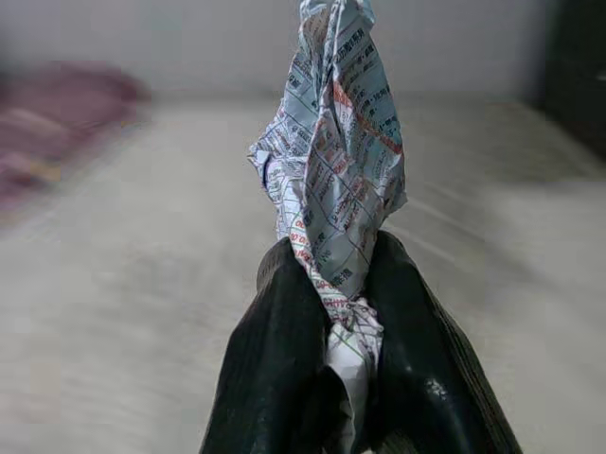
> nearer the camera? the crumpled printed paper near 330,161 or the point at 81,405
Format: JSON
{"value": "crumpled printed paper near 330,161"}
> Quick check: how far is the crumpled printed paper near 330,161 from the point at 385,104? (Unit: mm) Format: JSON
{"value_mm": 28}
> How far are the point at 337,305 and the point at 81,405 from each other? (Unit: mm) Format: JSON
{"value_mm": 467}
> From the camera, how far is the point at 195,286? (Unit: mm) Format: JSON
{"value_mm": 559}
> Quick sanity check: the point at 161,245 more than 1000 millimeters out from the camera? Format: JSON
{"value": false}
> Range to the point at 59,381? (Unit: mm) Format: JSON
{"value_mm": 445}
